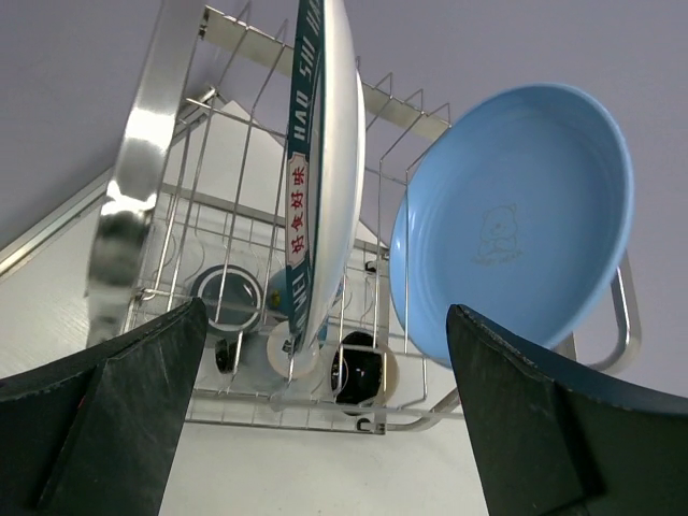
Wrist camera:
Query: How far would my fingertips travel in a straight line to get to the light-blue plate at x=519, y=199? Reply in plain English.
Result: Looks like 8.1 inches.
